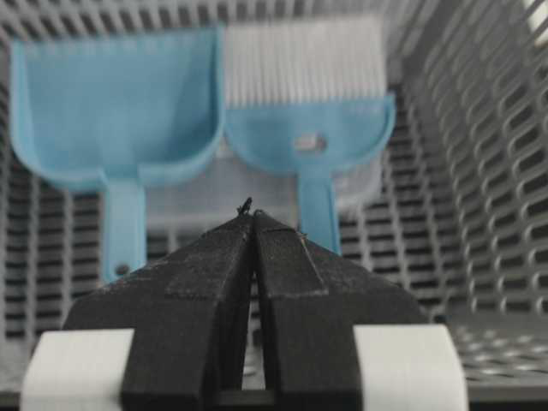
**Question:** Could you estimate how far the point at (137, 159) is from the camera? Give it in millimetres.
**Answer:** ~389 mm

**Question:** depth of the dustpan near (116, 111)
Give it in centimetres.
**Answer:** ~40.3 cm

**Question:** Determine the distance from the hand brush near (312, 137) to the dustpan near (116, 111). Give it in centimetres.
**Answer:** ~14.7 cm

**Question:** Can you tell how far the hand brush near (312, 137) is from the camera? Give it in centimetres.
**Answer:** ~39.5 cm

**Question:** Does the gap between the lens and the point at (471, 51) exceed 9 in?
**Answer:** Yes

